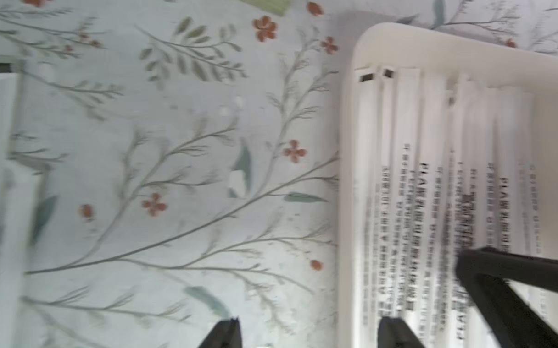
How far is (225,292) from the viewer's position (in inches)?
7.18

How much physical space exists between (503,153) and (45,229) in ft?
0.95

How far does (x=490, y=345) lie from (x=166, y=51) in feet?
0.89

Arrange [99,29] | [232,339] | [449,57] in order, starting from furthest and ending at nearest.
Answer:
[449,57], [99,29], [232,339]

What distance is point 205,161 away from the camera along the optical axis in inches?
7.38

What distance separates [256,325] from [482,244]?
0.16 metres

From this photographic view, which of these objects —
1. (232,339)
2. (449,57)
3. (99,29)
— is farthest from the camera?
(449,57)

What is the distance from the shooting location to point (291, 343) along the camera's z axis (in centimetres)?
18.5

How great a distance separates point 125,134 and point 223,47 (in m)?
0.07

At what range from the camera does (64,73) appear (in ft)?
0.58

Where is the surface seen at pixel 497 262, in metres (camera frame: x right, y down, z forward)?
(0.106, 0.040, 0.138)

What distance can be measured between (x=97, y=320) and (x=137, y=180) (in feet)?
0.22

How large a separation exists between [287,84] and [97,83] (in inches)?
4.12

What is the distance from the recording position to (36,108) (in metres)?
0.17

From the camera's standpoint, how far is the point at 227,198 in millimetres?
187

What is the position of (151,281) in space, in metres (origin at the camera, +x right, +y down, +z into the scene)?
(-0.066, 0.053, 0.176)

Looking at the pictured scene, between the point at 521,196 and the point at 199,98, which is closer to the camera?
the point at 199,98

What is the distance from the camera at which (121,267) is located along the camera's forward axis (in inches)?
6.88

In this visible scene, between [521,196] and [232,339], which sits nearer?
[232,339]

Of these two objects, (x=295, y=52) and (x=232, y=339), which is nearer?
(x=232, y=339)

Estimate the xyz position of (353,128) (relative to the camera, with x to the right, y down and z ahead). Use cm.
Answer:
(4.9, -2.8, 19.8)

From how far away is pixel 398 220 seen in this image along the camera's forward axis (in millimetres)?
192

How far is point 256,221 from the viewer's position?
0.19m
